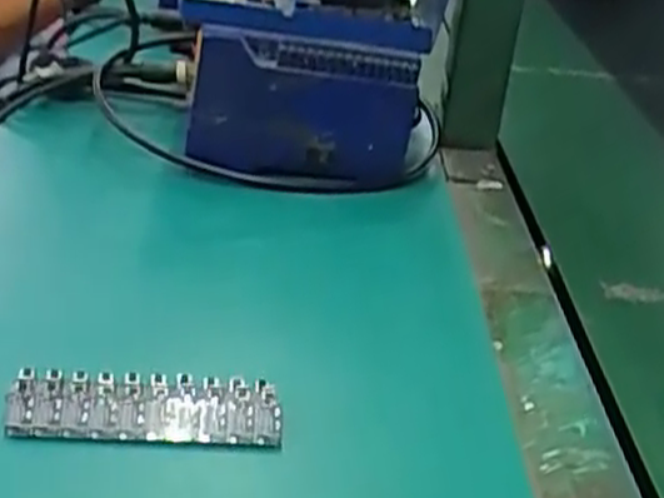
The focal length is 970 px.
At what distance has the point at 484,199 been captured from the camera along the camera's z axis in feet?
2.137

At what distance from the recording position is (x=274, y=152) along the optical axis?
63.0 cm

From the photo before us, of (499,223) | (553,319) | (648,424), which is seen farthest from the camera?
(499,223)

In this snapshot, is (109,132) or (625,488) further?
(109,132)

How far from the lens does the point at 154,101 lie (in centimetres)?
70.0

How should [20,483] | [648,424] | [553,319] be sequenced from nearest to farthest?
[20,483]
[648,424]
[553,319]

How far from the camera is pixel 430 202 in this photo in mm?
609

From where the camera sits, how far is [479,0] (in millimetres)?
649

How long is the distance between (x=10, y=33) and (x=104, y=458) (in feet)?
2.838

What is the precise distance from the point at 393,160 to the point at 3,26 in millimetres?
654

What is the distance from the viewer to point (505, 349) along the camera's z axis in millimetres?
479

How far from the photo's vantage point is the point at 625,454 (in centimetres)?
41.6

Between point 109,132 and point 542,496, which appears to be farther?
point 109,132

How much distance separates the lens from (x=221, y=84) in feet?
2.023

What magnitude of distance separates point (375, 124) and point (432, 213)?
7.0cm

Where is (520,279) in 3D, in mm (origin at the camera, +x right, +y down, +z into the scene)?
(106, 17, 548)

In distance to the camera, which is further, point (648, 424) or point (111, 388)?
point (648, 424)

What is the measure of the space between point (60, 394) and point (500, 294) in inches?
9.86

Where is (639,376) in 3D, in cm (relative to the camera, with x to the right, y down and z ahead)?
(15.3, 6.3, 48.8)

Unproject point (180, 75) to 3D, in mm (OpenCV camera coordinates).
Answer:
(-106, -121, 675)

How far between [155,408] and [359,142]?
276 millimetres

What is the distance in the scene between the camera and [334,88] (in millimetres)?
594
